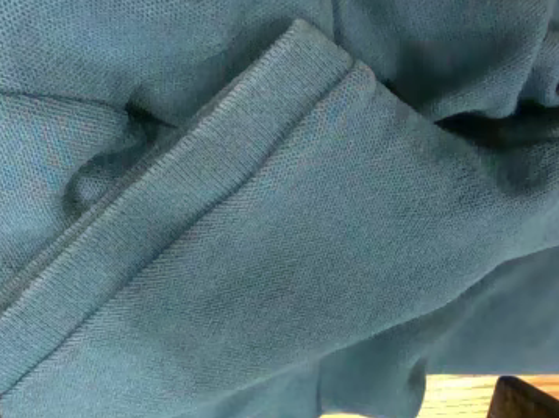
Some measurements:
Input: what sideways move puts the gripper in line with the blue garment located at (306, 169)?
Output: 0.8 inches right
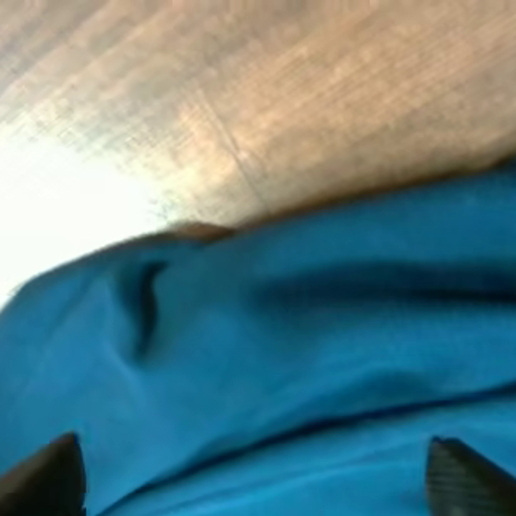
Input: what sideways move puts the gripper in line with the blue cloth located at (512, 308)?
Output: 3.6 inches right
